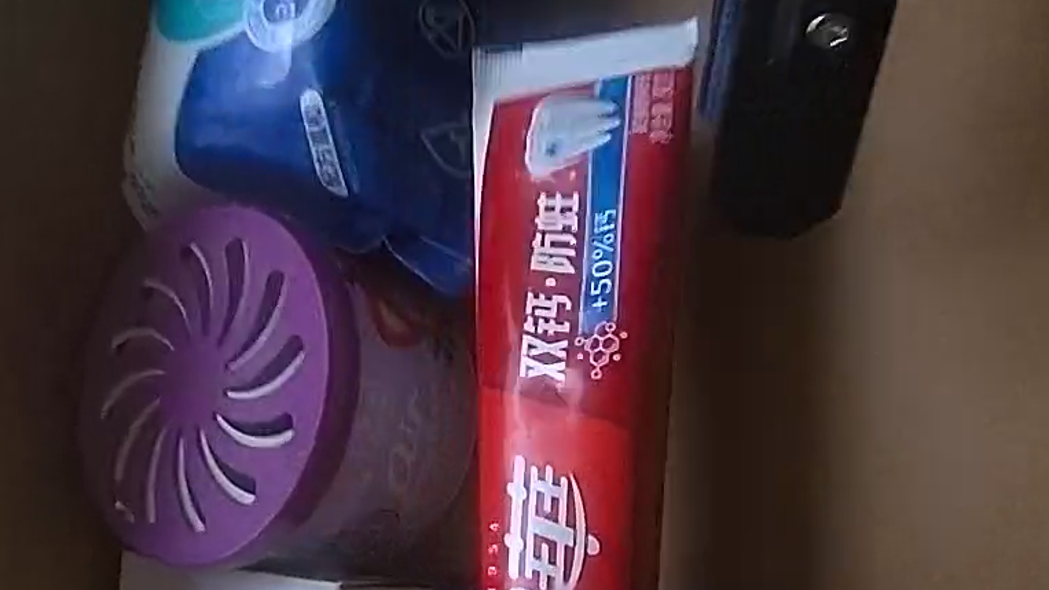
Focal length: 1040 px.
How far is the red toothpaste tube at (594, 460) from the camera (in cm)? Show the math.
Real size ≈ 2.5 cm
Endpoints: (478, 453), (666, 465)
Size in the image = √((666 − 478)² + (465 − 453)²) = 188 px
Distance = focal length × real size / size in the image = 1040 × 2.5 / 188 = 13.8 cm
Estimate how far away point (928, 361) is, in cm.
16.7
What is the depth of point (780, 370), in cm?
17.8
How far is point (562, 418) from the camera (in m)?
0.131
